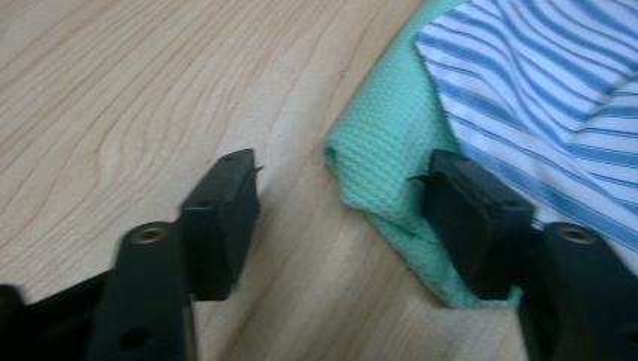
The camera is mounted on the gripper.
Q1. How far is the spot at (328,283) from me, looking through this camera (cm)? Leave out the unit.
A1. 10.0

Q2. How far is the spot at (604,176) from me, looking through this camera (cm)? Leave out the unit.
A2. 10.9

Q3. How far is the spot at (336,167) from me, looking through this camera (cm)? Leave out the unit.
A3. 11.2

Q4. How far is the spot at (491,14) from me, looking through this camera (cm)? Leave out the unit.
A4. 11.6

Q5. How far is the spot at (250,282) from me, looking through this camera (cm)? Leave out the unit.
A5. 9.9

